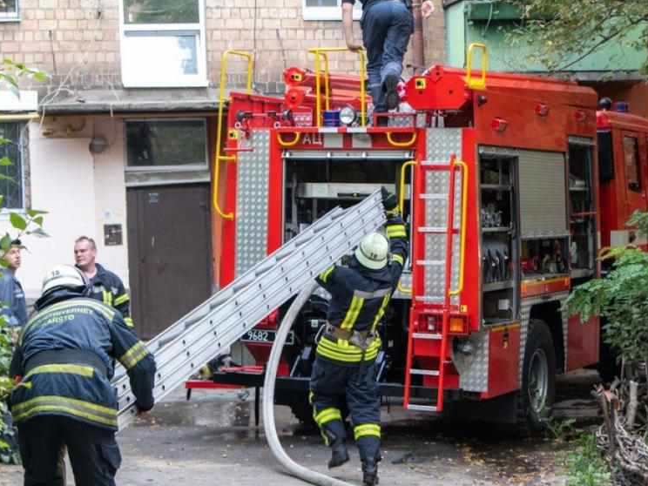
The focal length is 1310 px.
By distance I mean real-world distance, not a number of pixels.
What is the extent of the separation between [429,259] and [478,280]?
1.28 ft

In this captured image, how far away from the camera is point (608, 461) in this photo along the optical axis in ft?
27.4

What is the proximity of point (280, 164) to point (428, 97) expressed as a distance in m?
1.32

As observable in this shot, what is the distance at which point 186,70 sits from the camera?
17105 millimetres

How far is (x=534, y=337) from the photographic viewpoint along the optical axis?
1072 cm

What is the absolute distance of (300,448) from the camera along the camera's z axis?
10.3 meters

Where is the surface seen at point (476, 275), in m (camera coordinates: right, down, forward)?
(1.10, 0.24, 9.54)

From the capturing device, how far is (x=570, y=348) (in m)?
11.6

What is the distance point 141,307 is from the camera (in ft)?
56.1

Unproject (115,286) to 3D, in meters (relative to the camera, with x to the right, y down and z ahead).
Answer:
(-1.49, 0.31, 9.36)

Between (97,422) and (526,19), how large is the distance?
1049cm

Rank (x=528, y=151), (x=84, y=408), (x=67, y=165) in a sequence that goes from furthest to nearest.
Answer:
(x=67, y=165), (x=528, y=151), (x=84, y=408)

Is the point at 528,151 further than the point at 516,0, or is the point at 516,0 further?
the point at 516,0

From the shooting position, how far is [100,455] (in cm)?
599

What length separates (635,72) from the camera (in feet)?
56.8

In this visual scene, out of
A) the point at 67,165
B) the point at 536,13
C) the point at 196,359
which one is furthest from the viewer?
the point at 67,165

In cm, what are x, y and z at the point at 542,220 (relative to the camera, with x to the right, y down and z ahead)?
(181, -18, 1097)

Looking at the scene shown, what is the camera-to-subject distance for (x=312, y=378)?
9.20m

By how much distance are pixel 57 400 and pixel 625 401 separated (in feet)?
15.8

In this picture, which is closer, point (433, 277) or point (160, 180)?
point (433, 277)

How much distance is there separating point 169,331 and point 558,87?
5.25 m

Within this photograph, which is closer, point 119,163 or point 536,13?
point 536,13

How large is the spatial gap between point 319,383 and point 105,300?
189 cm
